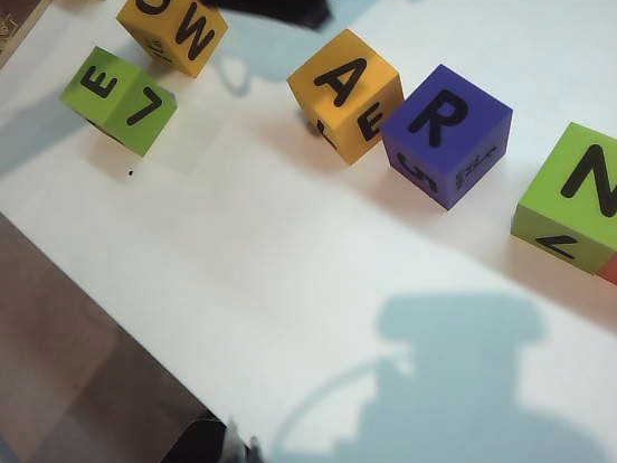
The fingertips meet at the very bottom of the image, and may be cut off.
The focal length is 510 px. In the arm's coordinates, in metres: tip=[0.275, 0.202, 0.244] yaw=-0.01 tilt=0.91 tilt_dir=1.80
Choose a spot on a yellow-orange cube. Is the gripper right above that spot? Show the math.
Yellow-orange cube: pixel (347, 88)
Spot straight below the gripper: (392, 440)
Gap right in the image ≈ -0.011 m
Gap up in the image ≈ 0.199 m
Image right, in the arm's axes = (cos(yaw), sin(yaw)) = (cos(-0.01), sin(-0.01)) = (1.000, -0.010)
Image up, in the arm's axes = (-sin(yaw), cos(yaw)) = (0.010, 1.000)
Move = gap right × image right + gap up × image up = -0.011 × (1.000, -0.010) + 0.199 × (0.010, 1.000) = (-0.009, 0.199) m
Goal = tip + move = (0.275, 0.202) + (-0.009, 0.199) = (0.266, 0.401) m
Length of the move = √((-0.009)² + 0.199²) = 0.199 m
Lined up (within 0.02 m)? 0.199 ≥ 0.02, so no
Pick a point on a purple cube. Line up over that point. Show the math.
Purple cube: pixel (446, 135)
Spot straight below the gripper: (392, 440)
Gap right in the image ≈ 0.042 m
Gap up in the image ≈ 0.158 m
Image right, in the arm's axes = (cos(yaw), sin(yaw)) = (cos(-0.01), sin(-0.01)) = (1.000, -0.010)
Image up, in the arm's axes = (-sin(yaw), cos(yaw)) = (0.010, 1.000)
Move = gap right × image right + gap up × image up = 0.042 × (1.000, -0.010) + 0.158 × (0.010, 1.000) = (0.044, 0.158) m
Goal = tip + move = (0.275, 0.202) + (0.044, 0.158) = (0.319, 0.360) m
Length of the move = √(0.044² + 0.158²) = 0.164 m
Already lined up (within 0.02 m)? 0.164 ≥ 0.02, so no
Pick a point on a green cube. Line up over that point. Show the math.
Green cube: pixel (111, 91)
Spot straight below the gripper: (392, 440)
Gap right in the image ≈ -0.181 m
Gap up in the image ≈ 0.231 m
Image right, in the arm's axes = (cos(yaw), sin(yaw)) = (cos(-0.01), sin(-0.01)) = (1.000, -0.010)
Image up, in the arm's axes = (-sin(yaw), cos(yaw)) = (0.010, 1.000)
Move = gap right × image right + gap up × image up = -0.181 × (1.000, -0.010) + 0.231 × (0.010, 1.000) = (-0.179, 0.233) m
Goal = tip + move = (0.275, 0.202) + (-0.179, 0.233) = (0.096, 0.435) m
Length of the move = √((-0.179)² + 0.233²) = 0.294 m
Already lined up (within 0.02 m)? 0.294 ≥ 0.02, so no
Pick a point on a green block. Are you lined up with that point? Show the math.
Green block: pixel (578, 211)
Spot straight below the gripper: (392, 440)
Gap right in the image ≈ 0.100 m
Gap up in the image ≈ 0.108 m
Image right, in the arm's axes = (cos(yaw), sin(yaw)) = (cos(-0.01), sin(-0.01)) = (1.000, -0.010)
Image up, in the arm's axes = (-sin(yaw), cos(yaw)) = (0.010, 1.000)
Move = gap right × image right + gap up × image up = 0.100 × (1.000, -0.010) + 0.108 × (0.010, 1.000) = (0.101, 0.107) m
Goal = tip + move = (0.275, 0.202) + (0.101, 0.107) = (0.376, 0.309) m
Length of the move = √(0.101² + 0.107²) = 0.147 m
Lined up (within 0.02 m)? 0.147 ≥ 0.02, so no
